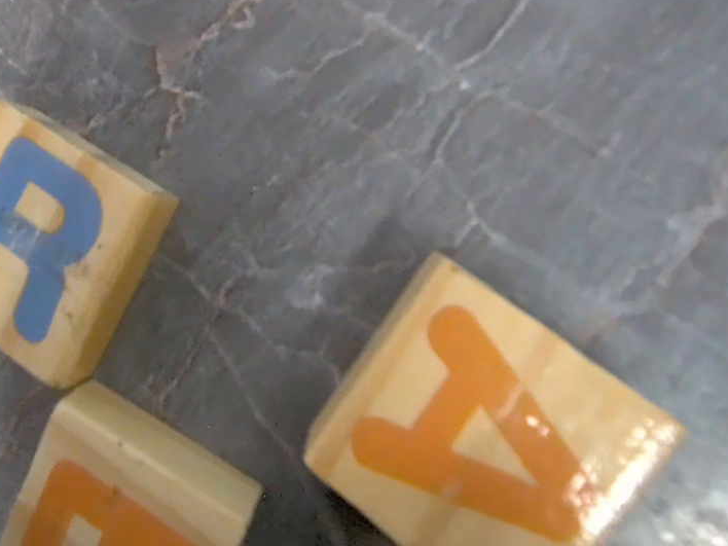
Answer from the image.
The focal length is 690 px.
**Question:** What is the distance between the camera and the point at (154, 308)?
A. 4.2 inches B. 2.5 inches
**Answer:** A.

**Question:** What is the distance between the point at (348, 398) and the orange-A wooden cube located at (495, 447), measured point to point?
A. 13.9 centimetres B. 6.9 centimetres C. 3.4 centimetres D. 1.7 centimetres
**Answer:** D.

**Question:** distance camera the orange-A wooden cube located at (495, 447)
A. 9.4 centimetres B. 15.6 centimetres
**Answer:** A.

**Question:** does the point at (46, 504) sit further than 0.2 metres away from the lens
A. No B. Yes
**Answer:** A.

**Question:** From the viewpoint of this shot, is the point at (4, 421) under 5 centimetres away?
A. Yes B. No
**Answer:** B.

